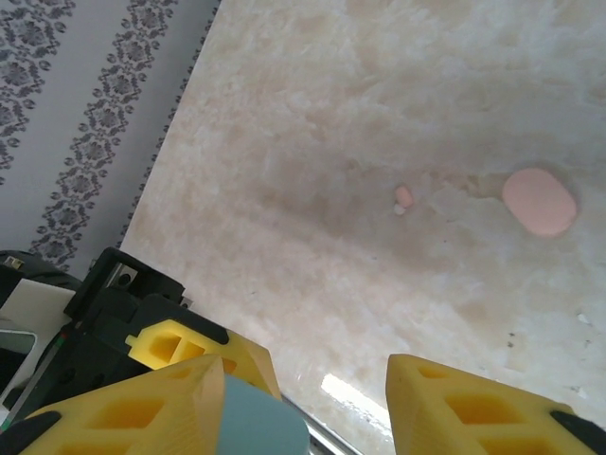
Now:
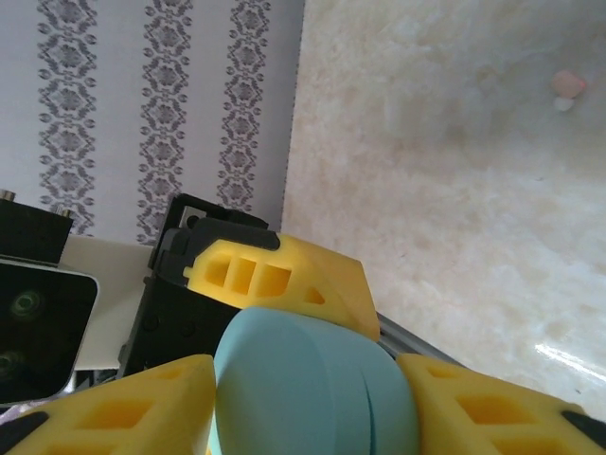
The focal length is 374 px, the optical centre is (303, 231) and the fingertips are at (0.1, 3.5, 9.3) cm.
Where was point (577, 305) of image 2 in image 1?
[379, 356]
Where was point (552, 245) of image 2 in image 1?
[372, 309]
